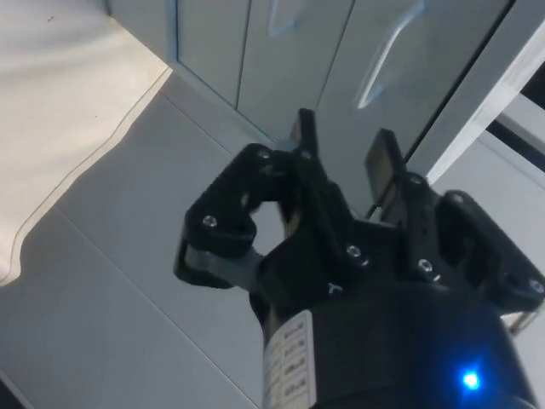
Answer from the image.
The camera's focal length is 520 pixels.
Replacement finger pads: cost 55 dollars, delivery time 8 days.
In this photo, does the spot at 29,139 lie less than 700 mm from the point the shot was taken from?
yes
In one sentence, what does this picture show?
It shows a black robot gripper above a grey floor, in front of grey cabinets and beside a cream-coloured sheet.
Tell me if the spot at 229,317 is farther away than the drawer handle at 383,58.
yes
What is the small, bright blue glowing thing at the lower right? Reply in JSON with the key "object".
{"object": "indicator light"}
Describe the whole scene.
A black robotic gripper reaches into view over a grey tiled floor. Grey cabinet fronts with metal handles stand beyond it, and a pale cream sheet or mat lies at the upper left. A small light is lit on the gripper's body.
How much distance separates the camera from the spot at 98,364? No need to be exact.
It's about 1239 mm away.
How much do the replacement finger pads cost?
The replacement finger pads cost 55 dollars.
